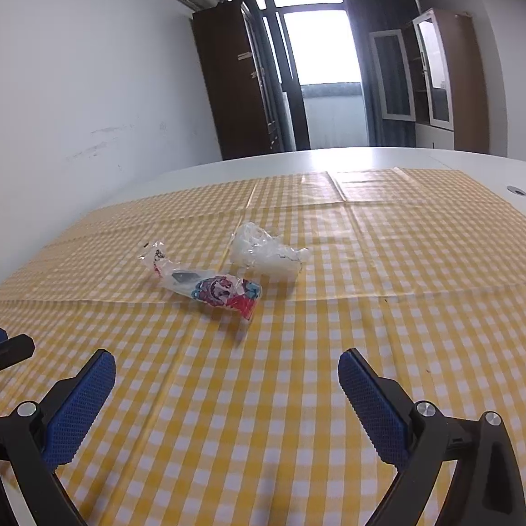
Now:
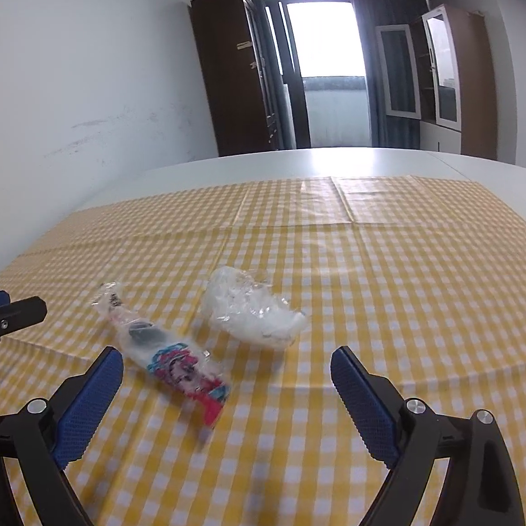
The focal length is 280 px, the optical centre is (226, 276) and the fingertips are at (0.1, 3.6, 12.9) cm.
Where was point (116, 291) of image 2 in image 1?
[159, 248]
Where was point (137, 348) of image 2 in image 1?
[182, 284]
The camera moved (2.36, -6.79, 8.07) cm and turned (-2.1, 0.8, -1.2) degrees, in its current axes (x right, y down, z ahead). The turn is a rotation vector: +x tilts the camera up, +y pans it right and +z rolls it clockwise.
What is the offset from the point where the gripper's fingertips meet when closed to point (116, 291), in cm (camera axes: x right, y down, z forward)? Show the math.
Same point in image 1: (159, 248)
Lens distortion: small
Without the rotation = (159, 248) rotated by (2.1, -0.8, 1.2) degrees = (155, 236)
Parallax in y = 236 - 291 = -55 px
Pixels from centre = 236 - 276 = -40 px
Depth = (focal length * move down - pixels from centre * move ahead) / parallax = (280 * (-6.79) - (-40) * 8.07) / (-55) = (-1901.2 - (-322.8)) / (-55) = -1578.4 / (-55) = 28.7 cm
Right of the camera ≈ -12.0 cm
Down from the camera ≈ 1.7 cm
Offset = (right, down, depth) - fingertips = (-12.0, 1.7, 28.7) - (0.1, 3.6, 12.9) = (-12.1, -1.9, 15.8) cm
Is that point where the fingertips would close? no
